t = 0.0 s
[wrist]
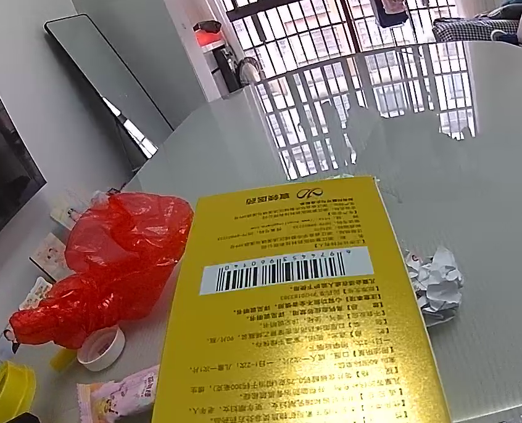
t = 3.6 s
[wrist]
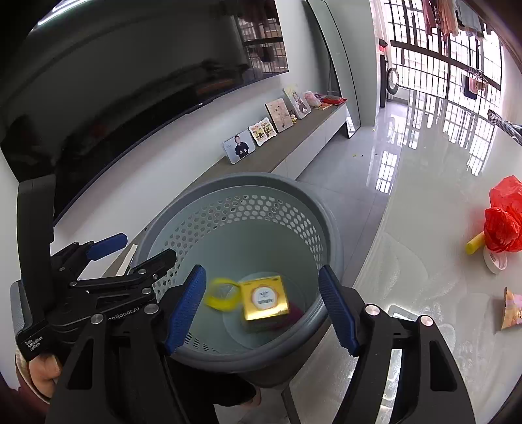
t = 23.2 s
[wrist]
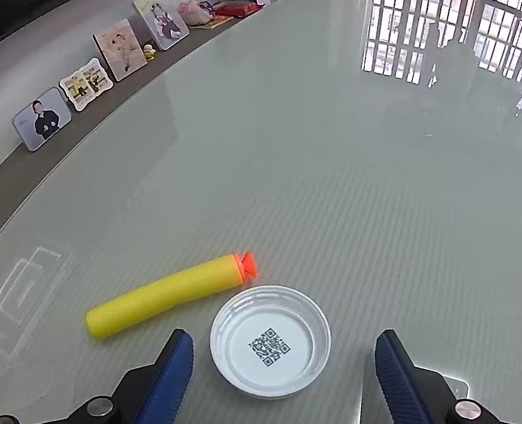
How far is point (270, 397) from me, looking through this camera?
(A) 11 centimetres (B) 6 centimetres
A
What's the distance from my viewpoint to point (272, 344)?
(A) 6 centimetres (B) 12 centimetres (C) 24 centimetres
B
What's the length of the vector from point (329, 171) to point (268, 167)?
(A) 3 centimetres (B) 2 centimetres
A
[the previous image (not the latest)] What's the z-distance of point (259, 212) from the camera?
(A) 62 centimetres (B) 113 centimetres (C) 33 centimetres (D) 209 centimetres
C
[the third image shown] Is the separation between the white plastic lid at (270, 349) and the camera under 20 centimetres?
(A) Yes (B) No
A
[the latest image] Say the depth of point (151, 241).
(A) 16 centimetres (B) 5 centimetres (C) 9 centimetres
A
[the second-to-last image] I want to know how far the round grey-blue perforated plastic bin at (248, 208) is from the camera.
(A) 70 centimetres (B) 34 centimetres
B
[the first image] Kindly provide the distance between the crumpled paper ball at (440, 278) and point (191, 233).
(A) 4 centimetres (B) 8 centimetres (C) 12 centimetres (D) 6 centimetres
C
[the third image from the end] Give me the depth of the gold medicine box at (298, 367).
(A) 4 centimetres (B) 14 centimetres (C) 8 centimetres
C
